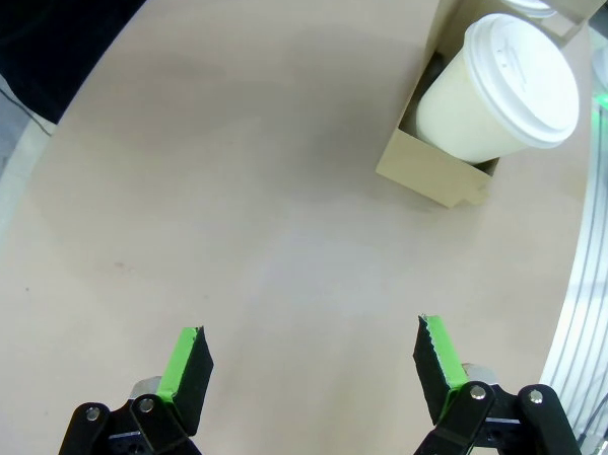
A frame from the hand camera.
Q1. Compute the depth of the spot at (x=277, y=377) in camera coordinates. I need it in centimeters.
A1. About 30.9cm.

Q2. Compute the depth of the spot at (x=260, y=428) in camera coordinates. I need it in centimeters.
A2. About 29.9cm.

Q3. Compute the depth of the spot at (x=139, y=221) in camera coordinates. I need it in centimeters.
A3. About 34.1cm.

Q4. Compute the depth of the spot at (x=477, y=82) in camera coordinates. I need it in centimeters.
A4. About 17.3cm.

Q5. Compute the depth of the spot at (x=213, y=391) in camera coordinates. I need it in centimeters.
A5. About 30.6cm.

